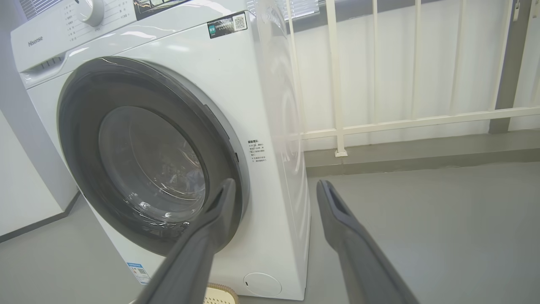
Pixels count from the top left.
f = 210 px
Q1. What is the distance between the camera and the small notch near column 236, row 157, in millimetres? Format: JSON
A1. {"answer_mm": 392}

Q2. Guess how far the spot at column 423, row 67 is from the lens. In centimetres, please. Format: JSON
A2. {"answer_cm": 108.7}

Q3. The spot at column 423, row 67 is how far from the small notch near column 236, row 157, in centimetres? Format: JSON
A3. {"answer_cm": 124.9}

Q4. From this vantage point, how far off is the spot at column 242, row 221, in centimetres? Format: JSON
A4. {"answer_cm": 49.3}

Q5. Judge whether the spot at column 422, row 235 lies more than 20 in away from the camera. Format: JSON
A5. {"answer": true}

